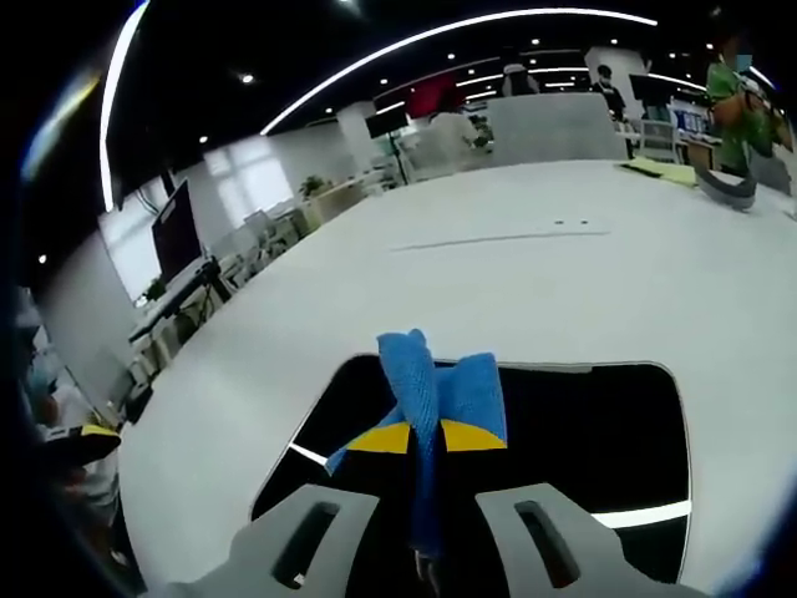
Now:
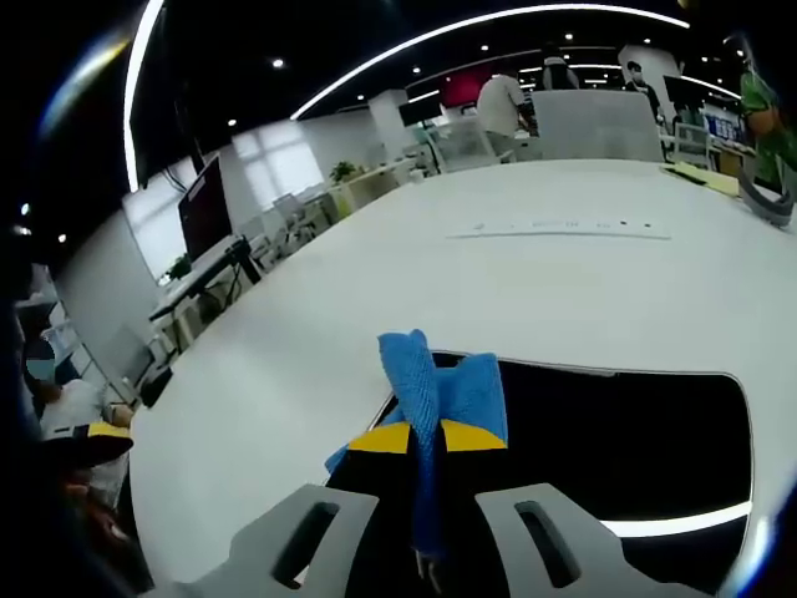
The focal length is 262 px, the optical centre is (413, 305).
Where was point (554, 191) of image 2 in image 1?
[500, 197]
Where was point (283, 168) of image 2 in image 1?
[254, 184]
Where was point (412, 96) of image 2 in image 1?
[380, 107]
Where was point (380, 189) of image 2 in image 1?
[347, 203]
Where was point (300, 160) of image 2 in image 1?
[271, 175]
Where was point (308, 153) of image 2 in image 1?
[278, 168]
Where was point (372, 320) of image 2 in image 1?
[316, 331]
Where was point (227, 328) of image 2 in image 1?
[203, 345]
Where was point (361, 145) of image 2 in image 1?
[331, 158]
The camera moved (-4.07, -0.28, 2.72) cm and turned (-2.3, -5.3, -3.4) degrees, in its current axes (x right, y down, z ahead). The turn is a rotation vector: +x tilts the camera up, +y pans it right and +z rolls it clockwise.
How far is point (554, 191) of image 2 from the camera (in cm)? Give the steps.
Same point in image 1: (500, 197)
Lens distortion: too large to triangulate
Depth by eye ≈ 39.3 cm
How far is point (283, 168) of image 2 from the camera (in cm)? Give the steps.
Same point in image 1: (254, 184)
Lens distortion: too large to triangulate
Depth by eye ≈ 368.3 cm
